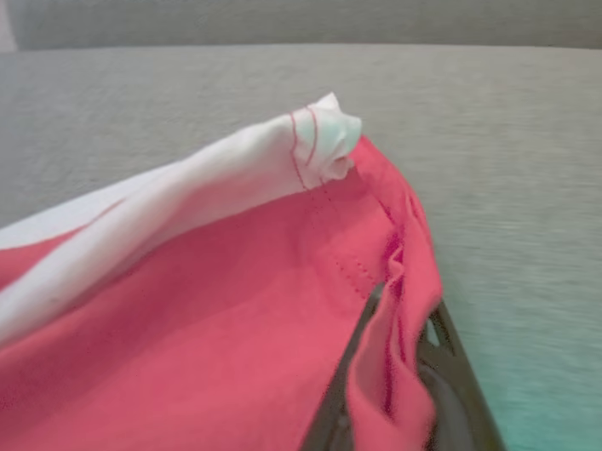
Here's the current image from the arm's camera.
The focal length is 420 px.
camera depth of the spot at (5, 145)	0.19 metres.
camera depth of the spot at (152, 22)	0.36 metres.
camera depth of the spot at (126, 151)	0.18 metres.
